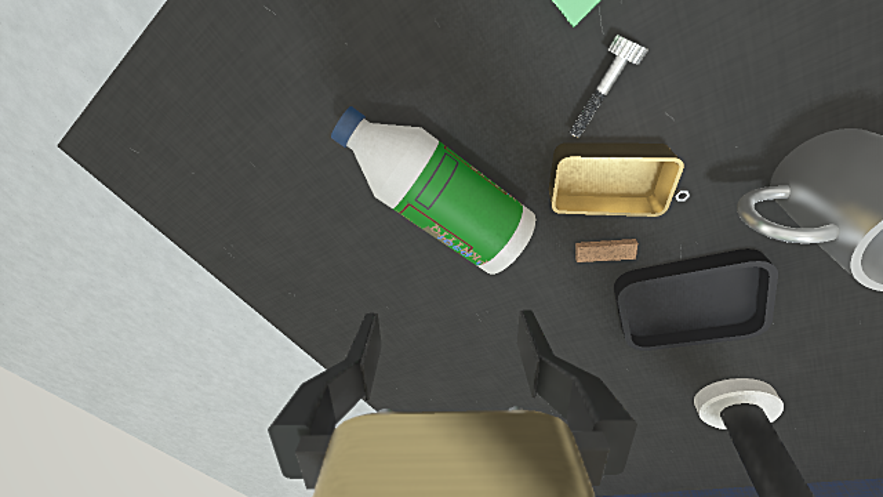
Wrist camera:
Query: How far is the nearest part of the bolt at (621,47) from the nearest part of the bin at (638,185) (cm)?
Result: ~0.9 cm
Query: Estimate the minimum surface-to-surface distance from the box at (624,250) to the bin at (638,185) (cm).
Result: ~4.4 cm
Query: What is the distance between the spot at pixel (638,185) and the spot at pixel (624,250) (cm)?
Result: ~6.7 cm
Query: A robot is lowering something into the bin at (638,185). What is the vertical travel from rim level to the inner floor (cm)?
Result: ~2.7 cm
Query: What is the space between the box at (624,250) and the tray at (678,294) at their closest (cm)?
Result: ~2.1 cm
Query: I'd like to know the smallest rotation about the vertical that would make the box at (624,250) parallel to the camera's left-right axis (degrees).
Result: ~11 degrees
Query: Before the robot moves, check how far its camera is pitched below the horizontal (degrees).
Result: ~52 degrees
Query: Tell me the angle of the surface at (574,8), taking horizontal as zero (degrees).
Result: ~0 degrees
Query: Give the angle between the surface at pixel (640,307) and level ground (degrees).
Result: ~0 degrees
